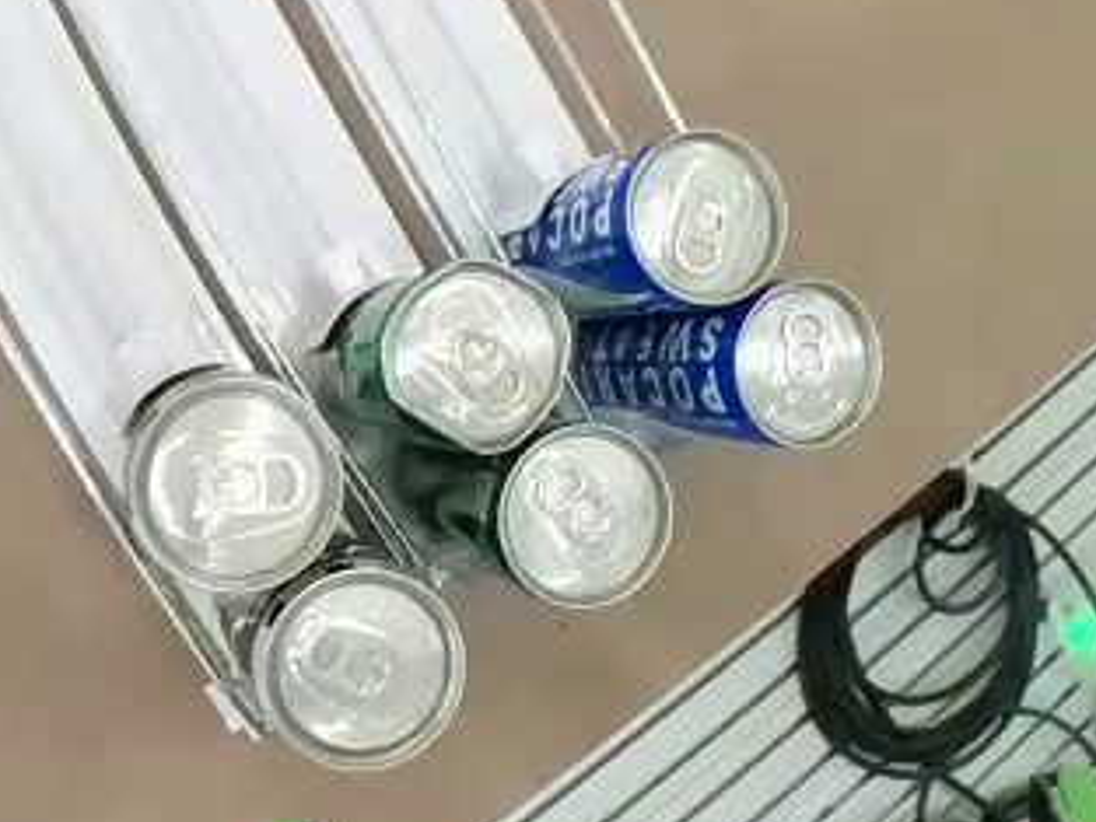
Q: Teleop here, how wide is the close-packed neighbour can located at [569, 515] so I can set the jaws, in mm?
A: Around 42 millimetres.
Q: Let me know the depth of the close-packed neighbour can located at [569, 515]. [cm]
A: Around 34.4 centimetres.
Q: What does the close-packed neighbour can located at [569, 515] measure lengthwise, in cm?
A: Around 6.9 centimetres.
